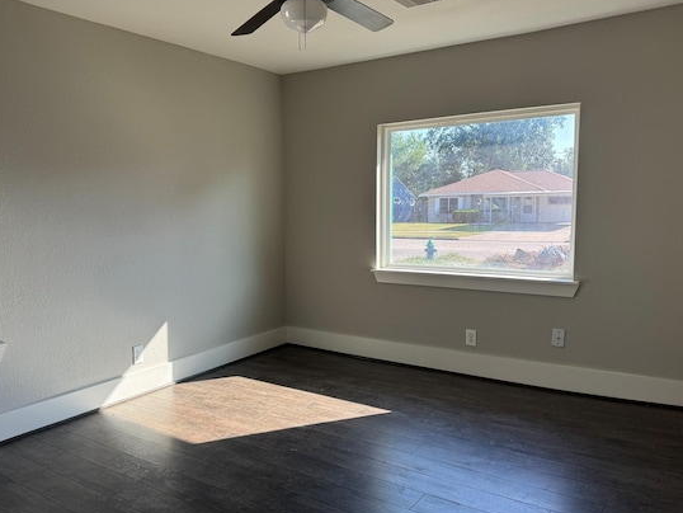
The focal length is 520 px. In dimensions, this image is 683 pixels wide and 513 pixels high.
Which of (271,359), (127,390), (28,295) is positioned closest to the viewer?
(28,295)

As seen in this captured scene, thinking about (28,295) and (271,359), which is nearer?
(28,295)

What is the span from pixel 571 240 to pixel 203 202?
270 cm

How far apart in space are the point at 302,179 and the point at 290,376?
5.86ft

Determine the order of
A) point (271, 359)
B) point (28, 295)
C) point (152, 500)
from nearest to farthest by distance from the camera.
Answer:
point (152, 500), point (28, 295), point (271, 359)

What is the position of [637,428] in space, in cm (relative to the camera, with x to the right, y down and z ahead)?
(171, 99, 306)

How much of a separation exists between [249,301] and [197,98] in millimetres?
1734

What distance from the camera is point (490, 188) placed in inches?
154

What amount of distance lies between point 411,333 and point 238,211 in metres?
1.77

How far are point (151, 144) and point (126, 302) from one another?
1121mm

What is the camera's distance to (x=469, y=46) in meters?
3.83

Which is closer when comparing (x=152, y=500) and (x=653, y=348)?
(x=152, y=500)

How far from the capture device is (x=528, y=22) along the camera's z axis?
3383 millimetres

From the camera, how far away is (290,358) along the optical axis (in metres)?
4.47

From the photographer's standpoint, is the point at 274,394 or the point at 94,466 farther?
the point at 274,394

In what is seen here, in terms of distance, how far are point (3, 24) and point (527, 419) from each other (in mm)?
3763

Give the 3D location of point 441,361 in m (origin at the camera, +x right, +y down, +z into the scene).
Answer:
(0.78, 0.83, 4.13)

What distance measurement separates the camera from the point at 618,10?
3.23 metres

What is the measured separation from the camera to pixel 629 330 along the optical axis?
3.45m

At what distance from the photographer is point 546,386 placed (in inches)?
147

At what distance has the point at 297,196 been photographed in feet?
15.6

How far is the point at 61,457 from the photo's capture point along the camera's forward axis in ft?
8.72

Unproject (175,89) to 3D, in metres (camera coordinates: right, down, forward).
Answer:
(-1.21, -1.22, 3.75)
